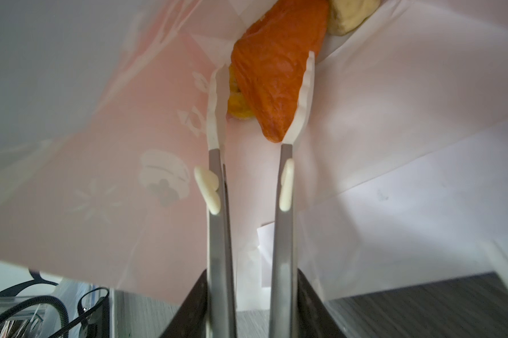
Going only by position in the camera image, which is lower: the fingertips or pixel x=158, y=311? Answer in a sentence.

Pixel x=158, y=311 is lower in the camera image.

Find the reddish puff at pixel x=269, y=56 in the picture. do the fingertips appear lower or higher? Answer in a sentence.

In the picture, the fingertips appear lower than the reddish puff at pixel x=269, y=56.

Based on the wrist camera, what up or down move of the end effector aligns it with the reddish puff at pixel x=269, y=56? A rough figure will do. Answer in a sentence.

In the eye-in-hand camera, the up/down gap between the gripper's aim and the reddish puff is 0.09 m up.

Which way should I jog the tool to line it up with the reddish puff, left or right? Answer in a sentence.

Horizontally, the reddish puff is offset from the gripper to the right.

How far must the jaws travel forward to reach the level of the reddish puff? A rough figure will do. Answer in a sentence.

Ignoring sideways offset, the reddish puff is ahead of the fingertips along the approach axis by 0.11 m.

